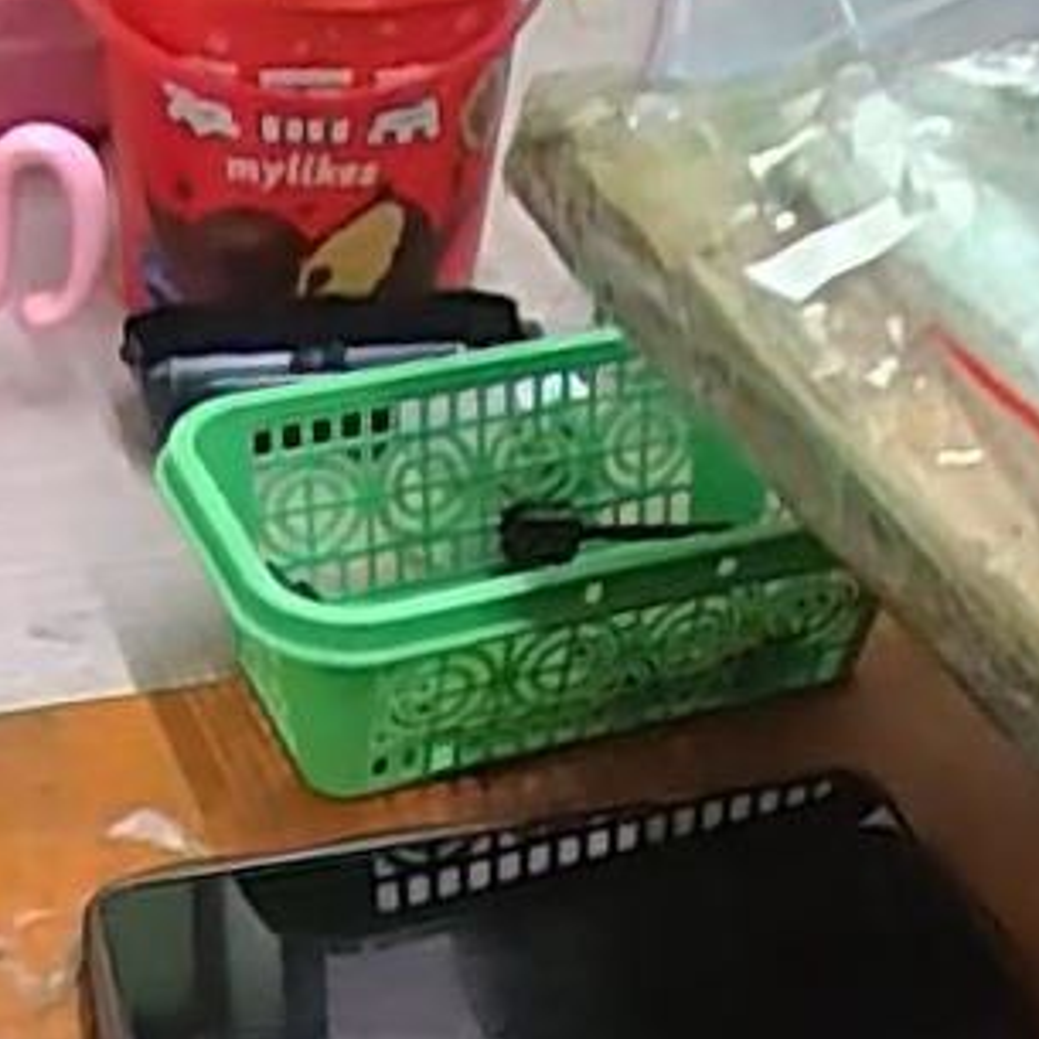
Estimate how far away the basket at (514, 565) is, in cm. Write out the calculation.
Edges: (239, 669), (811, 531)
Actual size ~ 13.1 cm
Size in pixels = sqrt((811 - 239)**2 + (669 - 531)**2) = 588 px
Focal length ~ 1980 px
Depth = focal length * actual size / size in pixels = 1980 * 13.1 / 588 = 44.1 cm
